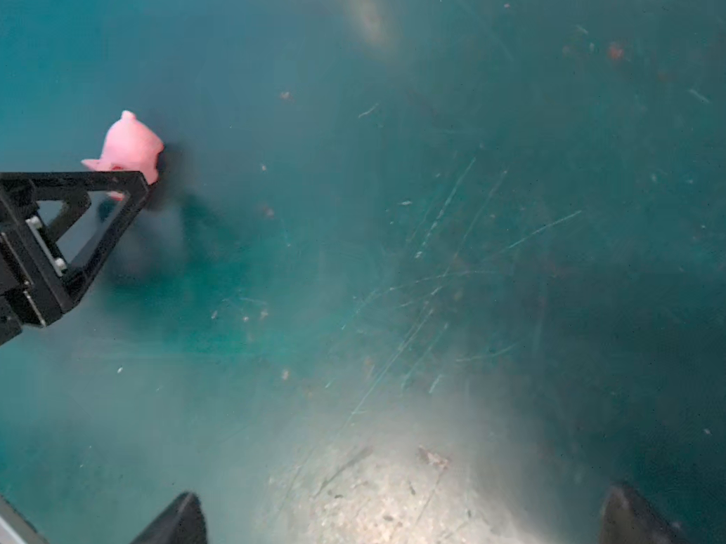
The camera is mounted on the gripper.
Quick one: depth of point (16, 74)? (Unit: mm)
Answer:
around 440 mm
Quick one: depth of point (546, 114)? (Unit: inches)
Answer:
around 7.3 in
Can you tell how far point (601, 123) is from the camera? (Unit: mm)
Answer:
around 175 mm
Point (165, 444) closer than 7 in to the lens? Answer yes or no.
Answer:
no
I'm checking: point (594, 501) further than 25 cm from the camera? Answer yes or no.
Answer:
no
